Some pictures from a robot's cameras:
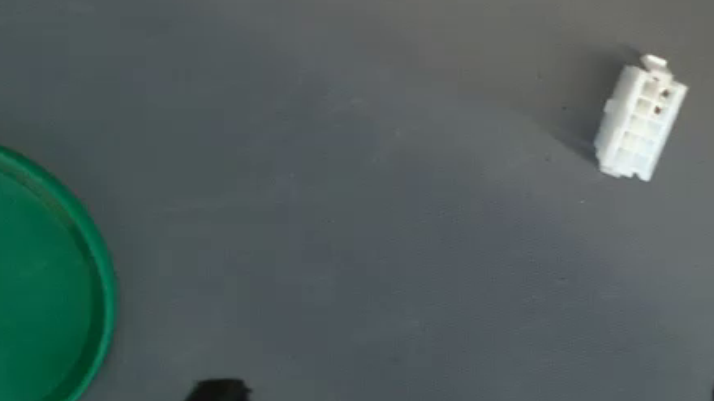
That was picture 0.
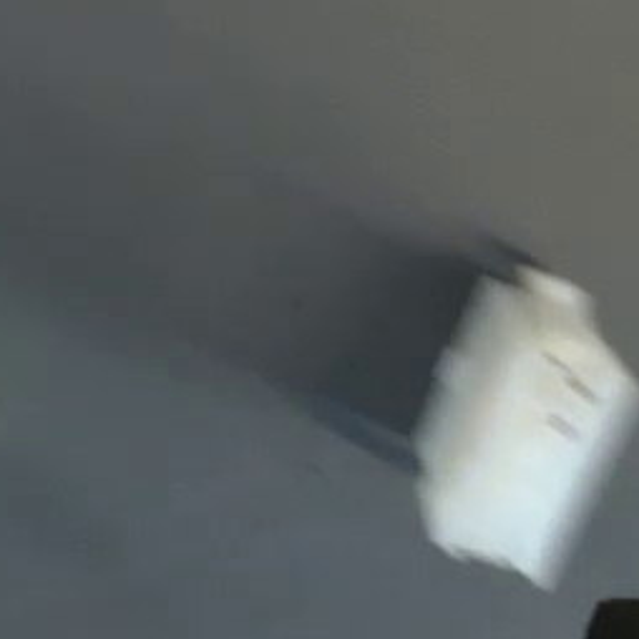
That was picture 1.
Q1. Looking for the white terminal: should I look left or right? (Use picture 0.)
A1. right

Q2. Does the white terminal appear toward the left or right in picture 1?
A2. right

